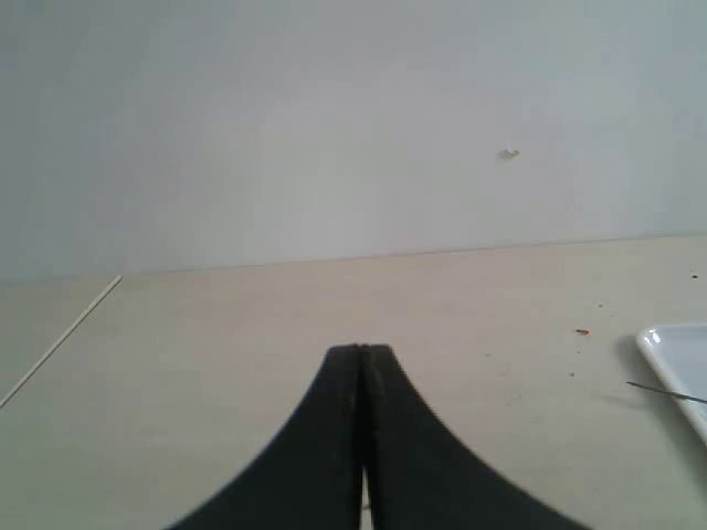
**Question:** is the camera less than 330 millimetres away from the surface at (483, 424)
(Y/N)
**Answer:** N

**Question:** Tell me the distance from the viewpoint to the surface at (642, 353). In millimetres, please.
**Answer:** 471 millimetres

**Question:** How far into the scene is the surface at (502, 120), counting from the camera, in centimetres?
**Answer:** 61.5 centimetres

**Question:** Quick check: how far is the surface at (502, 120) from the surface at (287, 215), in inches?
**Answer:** 11.0 inches

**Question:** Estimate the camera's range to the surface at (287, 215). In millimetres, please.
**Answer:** 681 millimetres

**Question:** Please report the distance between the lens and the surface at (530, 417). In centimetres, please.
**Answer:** 41.3 centimetres

